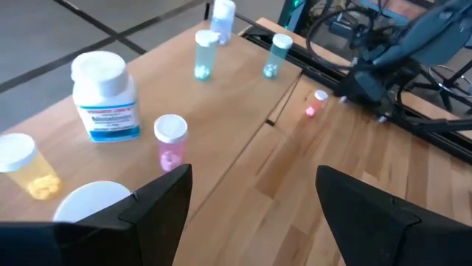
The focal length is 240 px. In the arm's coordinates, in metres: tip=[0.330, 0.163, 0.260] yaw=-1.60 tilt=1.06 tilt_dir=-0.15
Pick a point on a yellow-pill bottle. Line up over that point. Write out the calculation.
Yellow-pill bottle: at (25, 166)
Going straight down, the gripper lands at: (220, 250)
Offset right in the image ≈ -0.145 m
Offset up in the image ≈ 0.032 m
Image right, in the arm's axes = (cos(yaw), sin(yaw)) = (cos(-1.60), sin(-1.60)) = (-0.029, -1.000)
Image up, in the arm's axes = (-sin(yaw), cos(yaw)) = (1.000, -0.029)
Move = offset right × image right + offset up × image up = -0.145 × (-0.029, -1.000) + 0.032 × (1.000, -0.029) = (0.036, 0.144) m
Goal = tip + move = (0.330, 0.163) + (0.036, 0.144) = (0.366, 0.307) m
Length of the move = √(0.036² + 0.144²) = 0.148 m
Lined up already (within 0.02 m)? 0.148 ≥ 0.02, so no
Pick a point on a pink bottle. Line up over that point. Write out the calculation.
Pink bottle: at (171, 128)
Going straight down, the gripper lands at: (220, 250)
Offset right in the image ≈ -0.054 m
Offset up in the image ≈ 0.075 m
Image right, in the arm's axes = (cos(yaw), sin(yaw)) = (cos(-1.60), sin(-1.60)) = (-0.029, -1.000)
Image up, in the arm's axes = (-sin(yaw), cos(yaw)) = (1.000, -0.029)
Move = offset right × image right + offset up × image up = -0.054 × (-0.029, -1.000) + 0.075 × (1.000, -0.029) = (0.077, 0.052) m
Goal = tip + move = (0.330, 0.163) + (0.077, 0.052) = (0.407, 0.215) m
Length of the move = √(0.077² + 0.052²) = 0.093 m
Lined up already (within 0.02 m)? 0.093 ≥ 0.02, so no
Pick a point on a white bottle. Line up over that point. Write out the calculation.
White bottle: at (104, 94)
Going straight down, the gripper lands at: (220, 250)
Offset right in the image ≈ -0.112 m
Offset up in the image ≈ 0.096 m
Image right, in the arm's axes = (cos(yaw), sin(yaw)) = (cos(-1.60), sin(-1.60)) = (-0.029, -1.000)
Image up, in the arm's axes = (-sin(yaw), cos(yaw)) = (1.000, -0.029)
Move = offset right × image right + offset up × image up = -0.112 × (-0.029, -1.000) + 0.096 × (1.000, -0.029) = (0.099, 0.109) m
Goal = tip + move = (0.330, 0.163) + (0.099, 0.109) = (0.429, 0.272) m
Length of the move = √(0.099² + 0.109²) = 0.147 m
Lined up already (within 0.02 m)? 0.147 ≥ 0.02, so no
